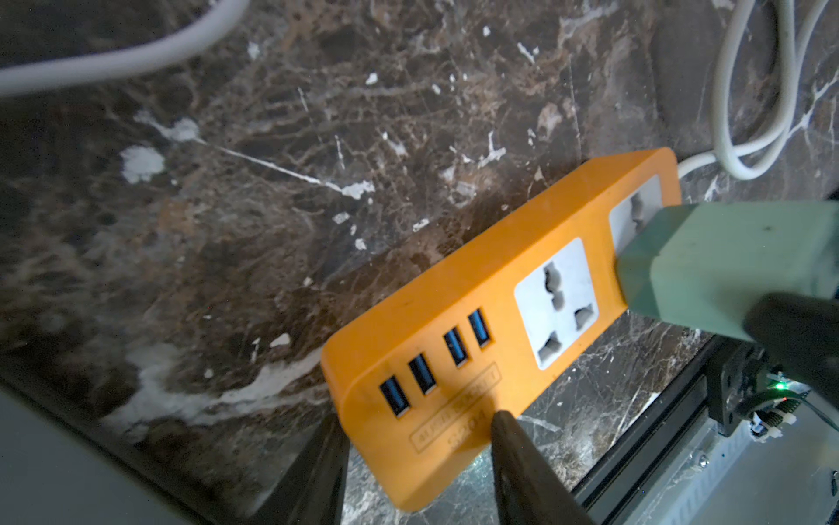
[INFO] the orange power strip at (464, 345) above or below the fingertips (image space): Above.
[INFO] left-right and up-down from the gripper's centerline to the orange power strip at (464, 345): Right 1 inch / up 1 inch.
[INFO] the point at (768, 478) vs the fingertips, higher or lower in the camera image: Lower.
